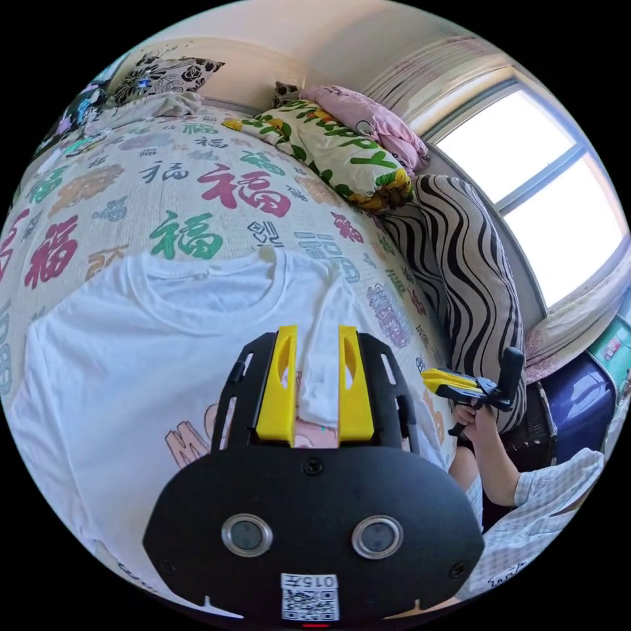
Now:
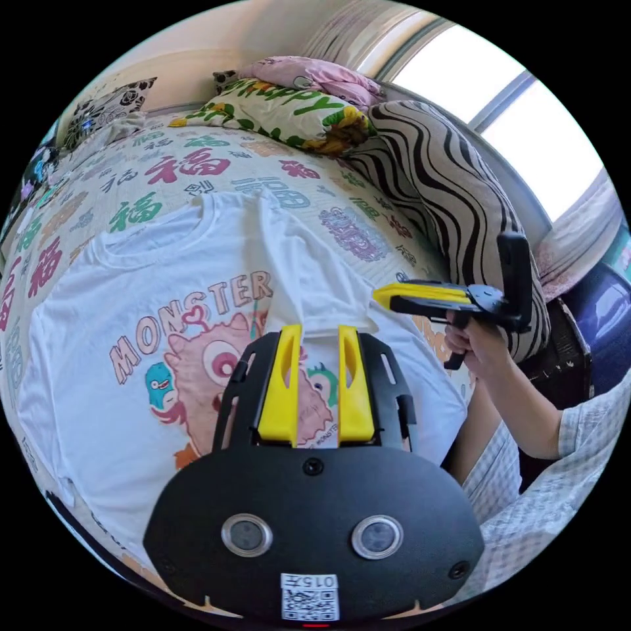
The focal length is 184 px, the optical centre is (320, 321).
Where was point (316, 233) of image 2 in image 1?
[368, 315]
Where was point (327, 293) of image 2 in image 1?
hidden
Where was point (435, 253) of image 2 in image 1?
[441, 331]
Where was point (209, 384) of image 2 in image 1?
hidden
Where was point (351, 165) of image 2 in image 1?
[384, 226]
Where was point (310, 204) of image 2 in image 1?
[360, 278]
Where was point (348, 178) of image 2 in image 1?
[382, 243]
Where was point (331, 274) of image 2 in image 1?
hidden
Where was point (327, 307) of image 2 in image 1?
hidden
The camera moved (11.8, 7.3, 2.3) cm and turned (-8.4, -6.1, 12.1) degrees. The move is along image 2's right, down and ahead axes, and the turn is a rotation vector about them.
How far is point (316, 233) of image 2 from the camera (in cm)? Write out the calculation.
Same point in image 1: (368, 315)
Lens distortion: too large to triangulate
Estimated depth ≈ 29.2 cm
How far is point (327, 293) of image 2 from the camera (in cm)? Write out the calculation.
Same point in image 1: hidden, so can't triangulate
Estimated depth ≈ 24.4 cm
